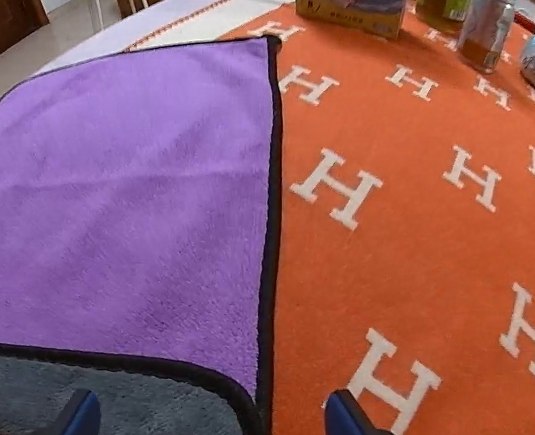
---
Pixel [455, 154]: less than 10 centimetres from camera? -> no
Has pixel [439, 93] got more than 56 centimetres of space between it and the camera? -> no
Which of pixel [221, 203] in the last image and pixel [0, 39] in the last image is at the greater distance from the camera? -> pixel [0, 39] in the last image
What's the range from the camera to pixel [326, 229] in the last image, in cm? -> 19.7 centimetres
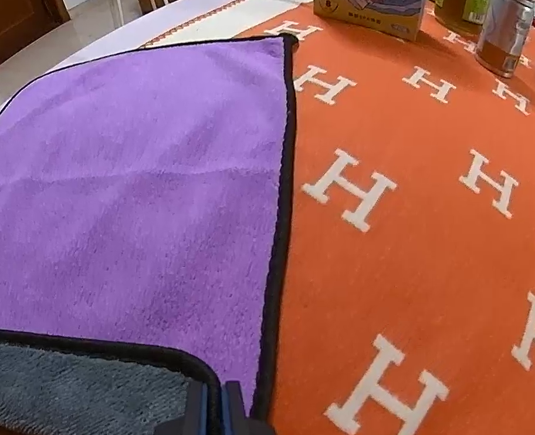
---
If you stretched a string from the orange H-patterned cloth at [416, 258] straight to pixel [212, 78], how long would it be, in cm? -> 20.6 centimetres
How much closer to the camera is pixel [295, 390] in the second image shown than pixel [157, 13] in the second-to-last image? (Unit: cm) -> 26.9 centimetres
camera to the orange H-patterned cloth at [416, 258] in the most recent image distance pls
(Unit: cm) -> 18.2 centimetres
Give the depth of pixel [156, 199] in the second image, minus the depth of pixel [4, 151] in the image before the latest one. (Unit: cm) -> -3.6 centimetres
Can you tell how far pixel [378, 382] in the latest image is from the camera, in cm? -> 14.2 centimetres
